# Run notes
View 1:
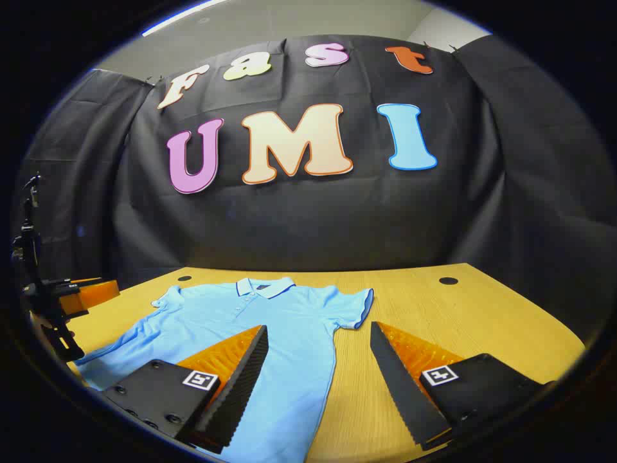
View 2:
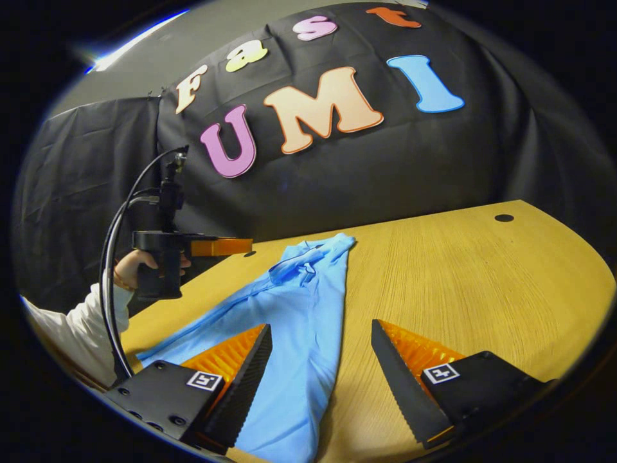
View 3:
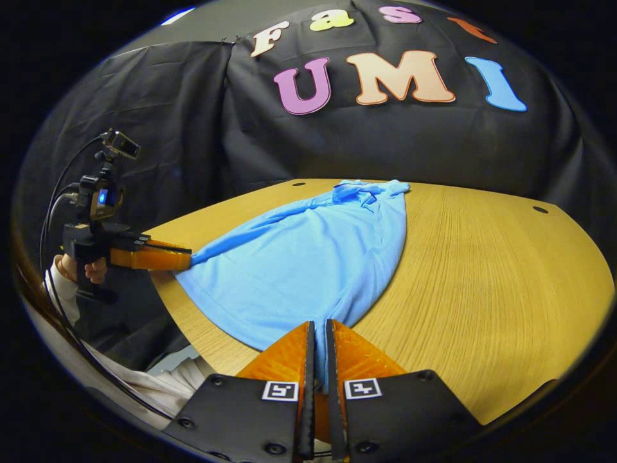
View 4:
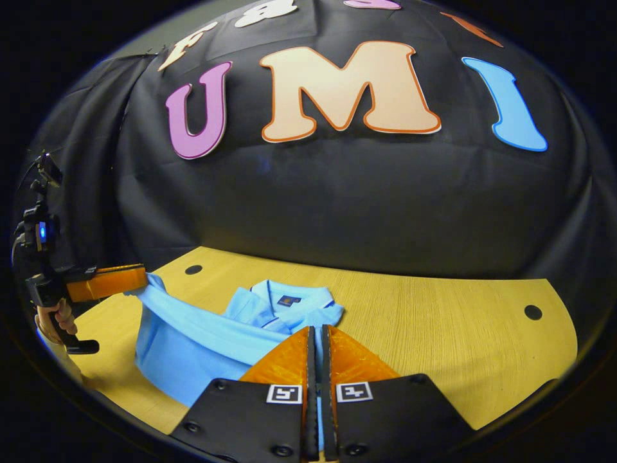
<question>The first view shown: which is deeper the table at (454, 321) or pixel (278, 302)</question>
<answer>Pixel (278, 302)</answer>
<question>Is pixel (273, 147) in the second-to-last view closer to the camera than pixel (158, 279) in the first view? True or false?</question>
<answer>False</answer>
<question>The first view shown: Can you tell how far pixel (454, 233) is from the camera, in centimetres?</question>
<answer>About 58.7 cm</answer>
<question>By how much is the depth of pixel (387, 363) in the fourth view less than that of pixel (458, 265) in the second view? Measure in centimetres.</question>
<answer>6.6 cm</answer>
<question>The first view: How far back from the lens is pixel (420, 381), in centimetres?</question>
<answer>About 5.8 cm</answer>
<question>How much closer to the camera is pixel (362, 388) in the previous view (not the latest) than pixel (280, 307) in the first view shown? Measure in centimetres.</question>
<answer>36.4 cm</answer>
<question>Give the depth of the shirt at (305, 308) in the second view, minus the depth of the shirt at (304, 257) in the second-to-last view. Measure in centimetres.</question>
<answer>4.8 cm</answer>
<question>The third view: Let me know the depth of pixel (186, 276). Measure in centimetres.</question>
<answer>About 24.7 cm</answer>
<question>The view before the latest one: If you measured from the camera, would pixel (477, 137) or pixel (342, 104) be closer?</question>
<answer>Pixel (477, 137)</answer>
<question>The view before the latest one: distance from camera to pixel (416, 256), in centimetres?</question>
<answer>About 23.0 cm</answer>
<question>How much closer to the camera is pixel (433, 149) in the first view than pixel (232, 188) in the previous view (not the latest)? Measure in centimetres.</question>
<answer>51.5 cm</answer>
